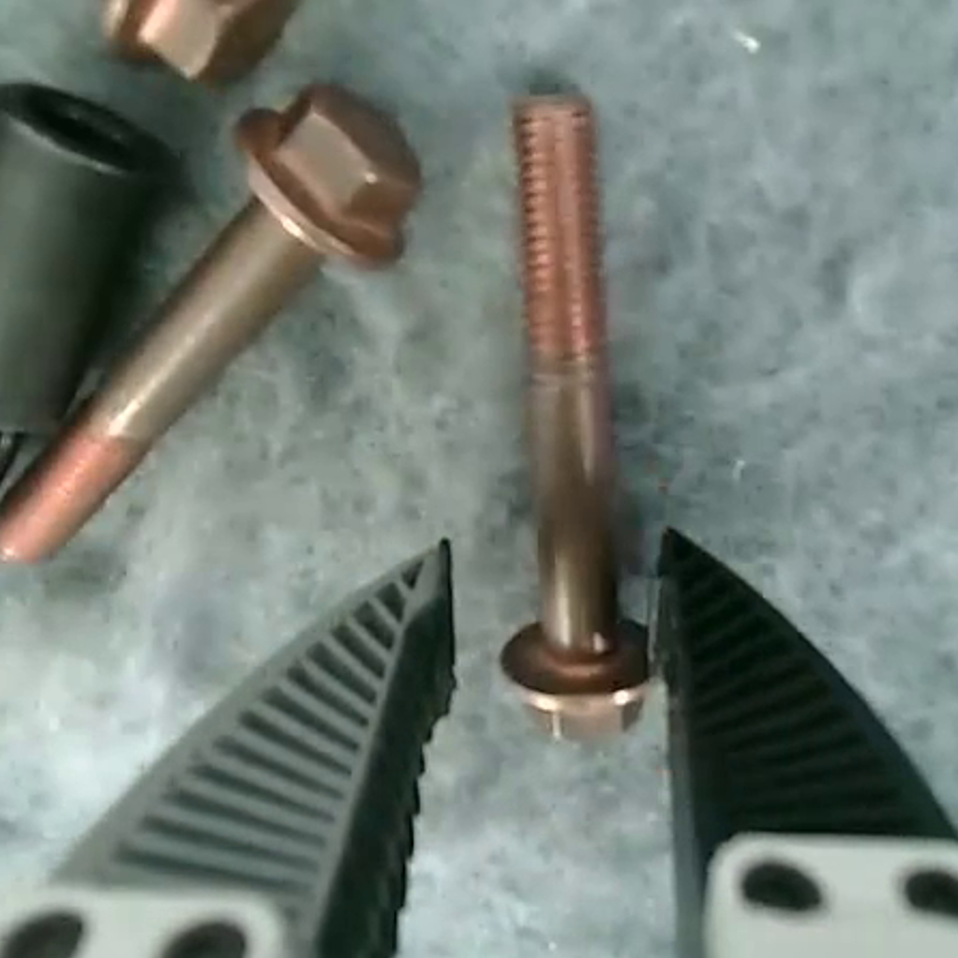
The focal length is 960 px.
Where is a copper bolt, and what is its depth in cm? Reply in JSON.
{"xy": [569, 440], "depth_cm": 12.4}
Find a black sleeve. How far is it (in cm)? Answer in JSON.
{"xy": [28, 258], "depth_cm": 11.4}
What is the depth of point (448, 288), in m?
0.124
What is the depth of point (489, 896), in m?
0.161
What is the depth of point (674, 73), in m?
0.110
